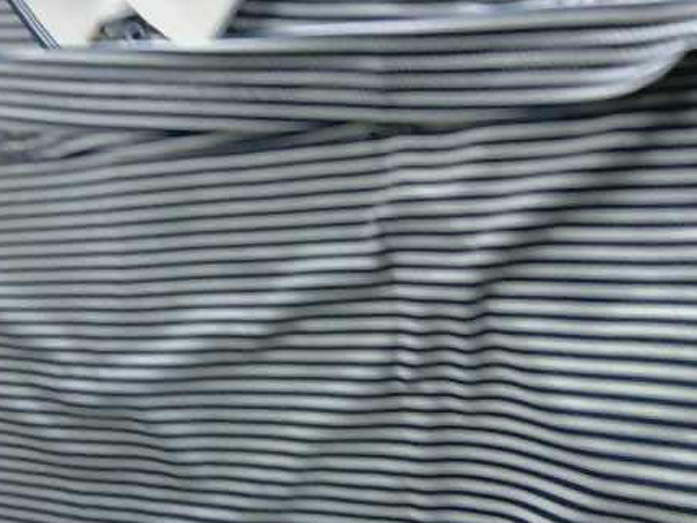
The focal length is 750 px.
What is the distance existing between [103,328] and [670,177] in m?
0.24

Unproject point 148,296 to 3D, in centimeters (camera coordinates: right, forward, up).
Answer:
(-8.7, 33.5, -1.5)

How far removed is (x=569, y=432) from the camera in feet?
0.85

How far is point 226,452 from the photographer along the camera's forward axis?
1.056 feet

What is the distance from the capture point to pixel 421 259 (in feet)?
0.93

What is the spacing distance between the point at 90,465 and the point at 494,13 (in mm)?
261

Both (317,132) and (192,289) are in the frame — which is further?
(192,289)

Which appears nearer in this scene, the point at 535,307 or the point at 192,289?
the point at 535,307

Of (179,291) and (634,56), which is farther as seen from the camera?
(179,291)

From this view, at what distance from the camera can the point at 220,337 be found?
325 millimetres

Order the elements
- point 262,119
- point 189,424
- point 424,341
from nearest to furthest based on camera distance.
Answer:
point 424,341 → point 262,119 → point 189,424

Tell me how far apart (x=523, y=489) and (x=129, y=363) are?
0.589ft

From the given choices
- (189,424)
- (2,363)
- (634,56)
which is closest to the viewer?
(634,56)

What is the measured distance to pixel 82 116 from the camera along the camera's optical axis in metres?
0.33

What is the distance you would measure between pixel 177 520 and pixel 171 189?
0.14 metres

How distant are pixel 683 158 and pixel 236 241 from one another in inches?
7.01

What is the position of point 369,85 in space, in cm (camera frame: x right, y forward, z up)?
(0.8, 28.6, 6.7)

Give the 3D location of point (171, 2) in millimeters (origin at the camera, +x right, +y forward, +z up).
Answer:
(-74, 322, 108)

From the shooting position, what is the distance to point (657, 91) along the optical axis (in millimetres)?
250

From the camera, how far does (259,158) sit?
12.35 inches

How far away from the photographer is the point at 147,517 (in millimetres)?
338

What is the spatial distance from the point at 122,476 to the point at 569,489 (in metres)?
0.20

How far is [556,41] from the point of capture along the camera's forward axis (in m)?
0.26
